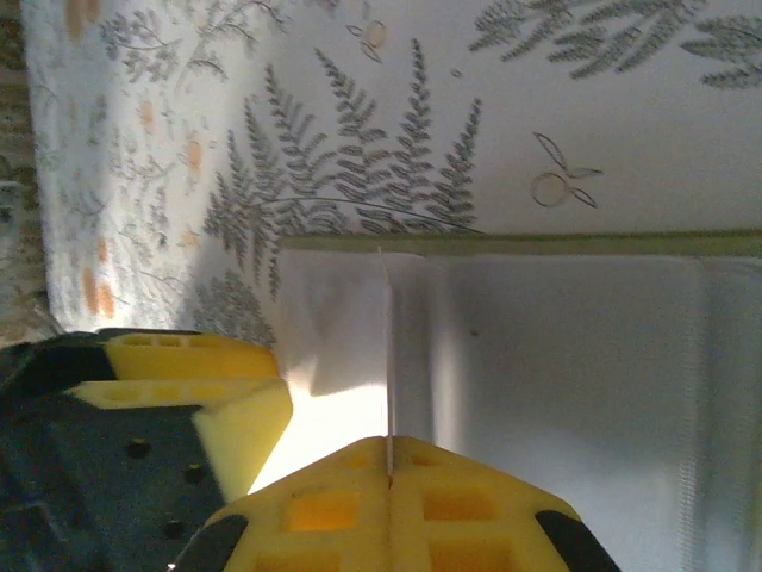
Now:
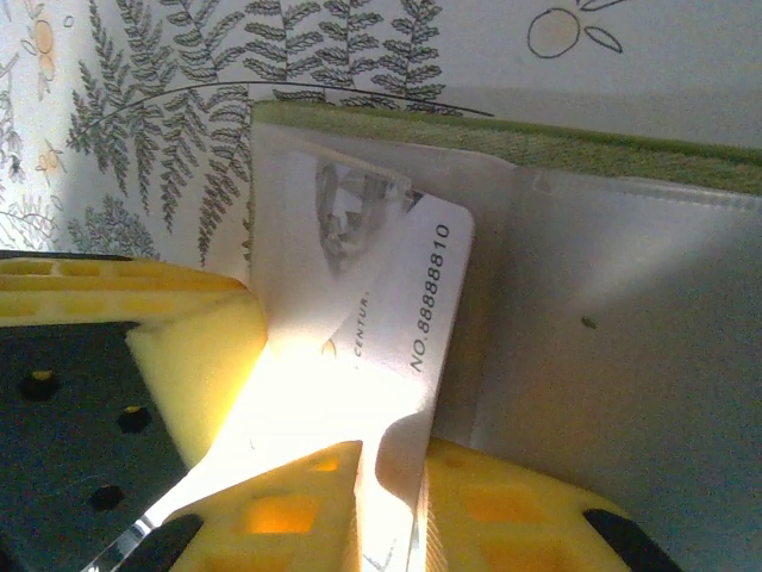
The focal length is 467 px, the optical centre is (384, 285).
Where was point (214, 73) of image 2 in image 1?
[313, 190]
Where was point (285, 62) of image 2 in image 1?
[363, 189]
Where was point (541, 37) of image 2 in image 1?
[541, 192]
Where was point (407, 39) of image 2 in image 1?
[449, 183]
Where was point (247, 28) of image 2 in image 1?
[338, 162]
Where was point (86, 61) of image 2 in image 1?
[222, 172]
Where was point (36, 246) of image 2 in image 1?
[170, 301]
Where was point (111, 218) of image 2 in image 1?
[230, 287]
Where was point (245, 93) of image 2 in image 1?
[335, 207]
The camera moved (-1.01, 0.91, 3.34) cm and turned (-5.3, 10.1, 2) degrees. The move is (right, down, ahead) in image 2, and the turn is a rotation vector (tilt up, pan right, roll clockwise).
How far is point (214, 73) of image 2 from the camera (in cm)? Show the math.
Same point in image 1: (313, 190)
Lens distortion: small
Corrected for the turn = (313, 190) rotated by (5.3, -10.1, -2) degrees = (218, 143)
Shift in y = 143 - 73 = 70 px
Pixels from centre = 143 - 285 = -142 px
Depth = (focal length * move down - pixels from centre * move ahead) / shift = (467 * 0.91 - (-142) * 3.34) / 70 = (424.97 - (-474.28)) / 70 = 899.25 / 70 = 12.8 cm
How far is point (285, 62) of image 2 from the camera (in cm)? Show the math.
Same point in image 1: (363, 189)
Lens distortion: small
Corrected for the turn = (363, 189) rotated by (5.3, -10.1, -2) degrees = (273, 142)
Shift in y = 142 - 62 = 80 px
Pixels from centre = 142 - 285 = -143 px
Depth = (focal length * move down - pixels from centre * move ahead) / shift = (467 * 0.91 - (-143) * 3.34) / 80 = (424.97 - (-477.62)) / 80 = 902.59 / 80 = 11.3 cm
